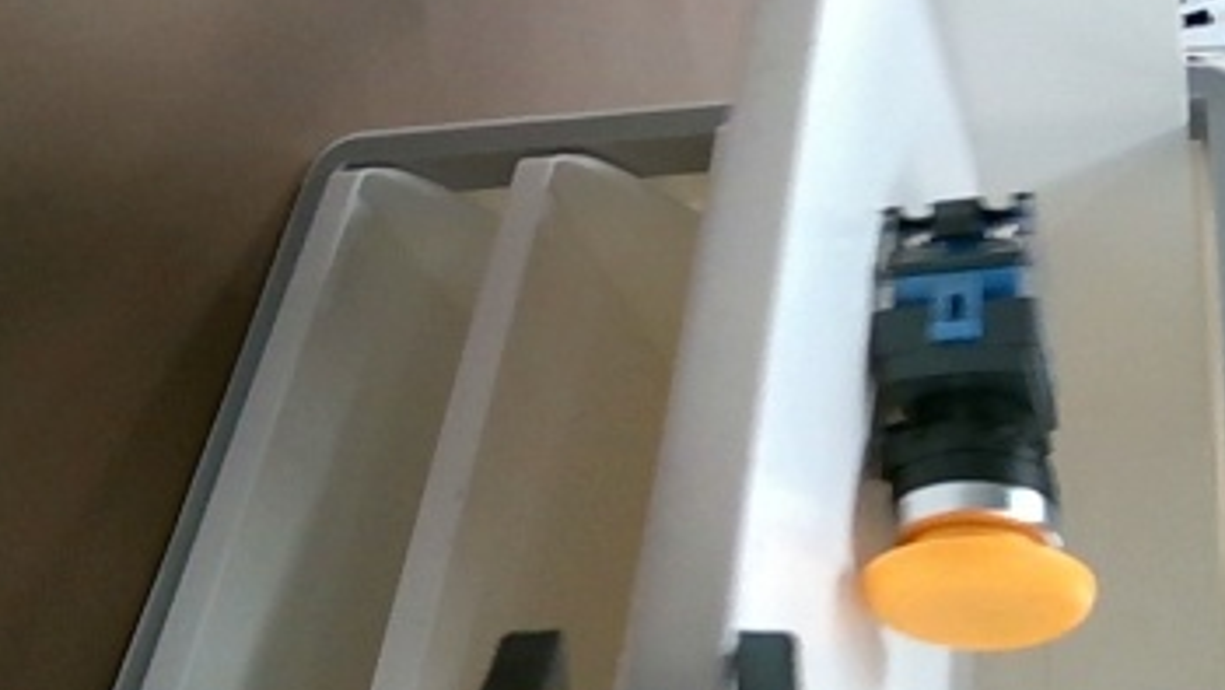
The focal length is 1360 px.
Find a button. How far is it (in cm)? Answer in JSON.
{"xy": [971, 464], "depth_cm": 23.6}
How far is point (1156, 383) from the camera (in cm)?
33.1
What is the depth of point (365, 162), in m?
0.43
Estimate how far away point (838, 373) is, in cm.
23.8
